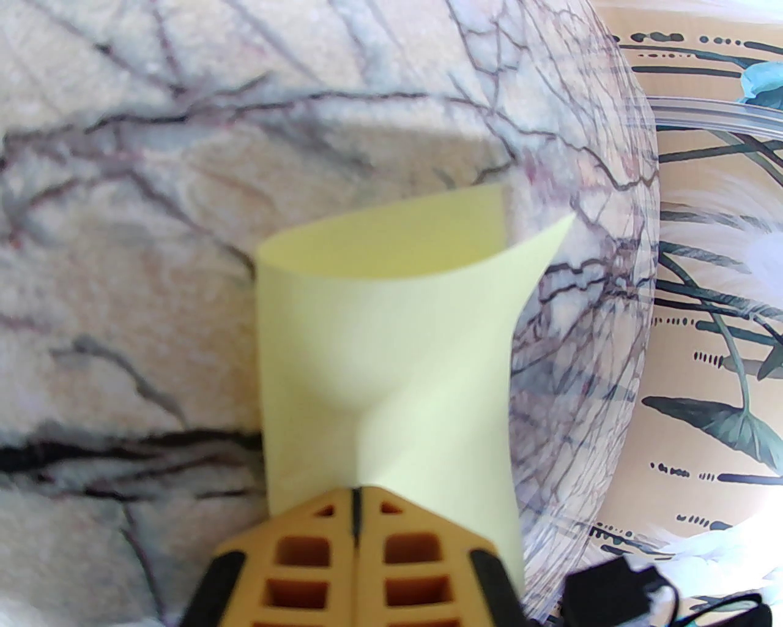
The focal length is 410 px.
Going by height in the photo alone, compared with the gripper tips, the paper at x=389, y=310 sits higher.
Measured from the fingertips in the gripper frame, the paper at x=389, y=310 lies 0.5 inches right, 1.6 inches up and 0.6 inches forward.
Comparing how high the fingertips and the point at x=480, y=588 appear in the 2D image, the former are higher.
